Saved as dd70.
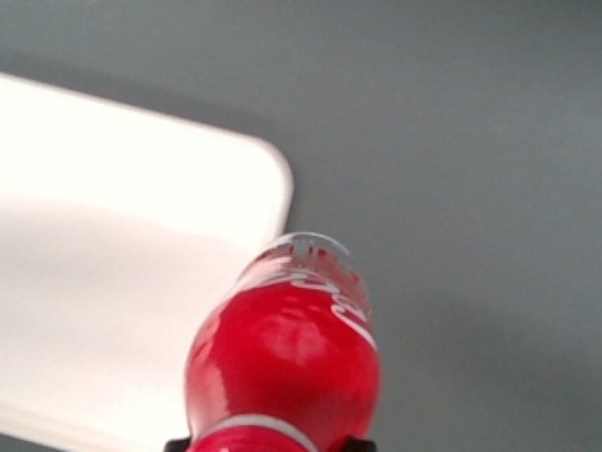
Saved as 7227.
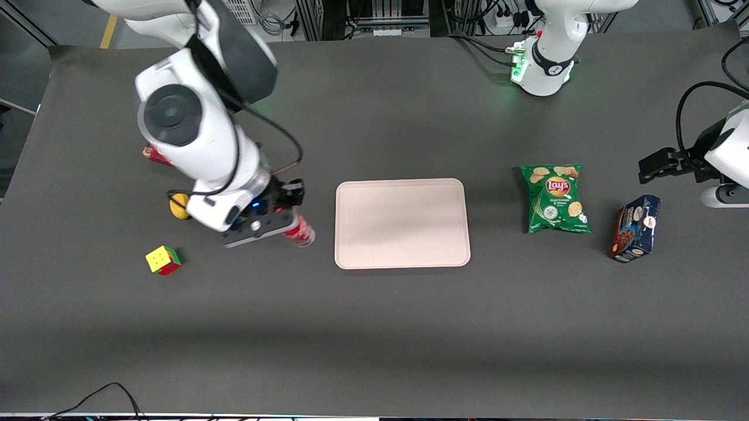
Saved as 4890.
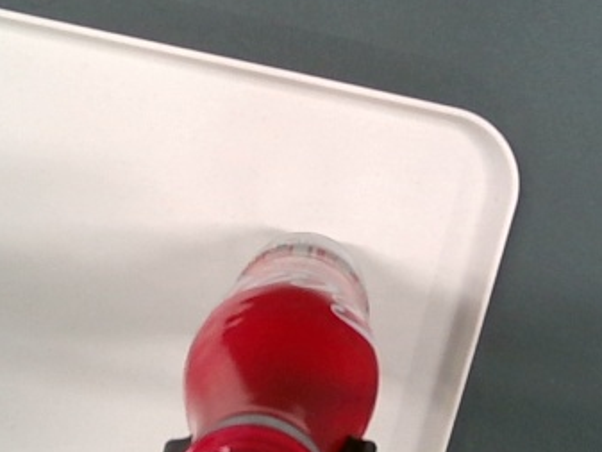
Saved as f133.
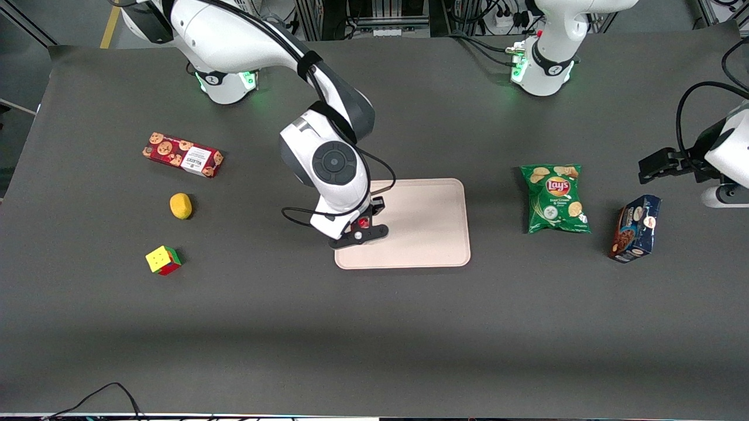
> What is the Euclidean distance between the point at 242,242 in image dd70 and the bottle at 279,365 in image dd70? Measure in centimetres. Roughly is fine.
35 centimetres
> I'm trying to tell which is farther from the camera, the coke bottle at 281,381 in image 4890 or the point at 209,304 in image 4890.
The point at 209,304 in image 4890
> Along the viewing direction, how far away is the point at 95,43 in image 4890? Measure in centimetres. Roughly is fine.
30 centimetres
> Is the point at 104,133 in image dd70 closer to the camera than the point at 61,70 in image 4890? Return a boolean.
False
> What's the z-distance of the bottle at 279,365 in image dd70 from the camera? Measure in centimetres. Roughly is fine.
16 centimetres
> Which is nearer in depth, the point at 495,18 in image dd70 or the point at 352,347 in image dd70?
The point at 352,347 in image dd70
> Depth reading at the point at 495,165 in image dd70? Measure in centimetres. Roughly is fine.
49 centimetres
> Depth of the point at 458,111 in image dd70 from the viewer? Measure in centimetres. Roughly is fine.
49 centimetres
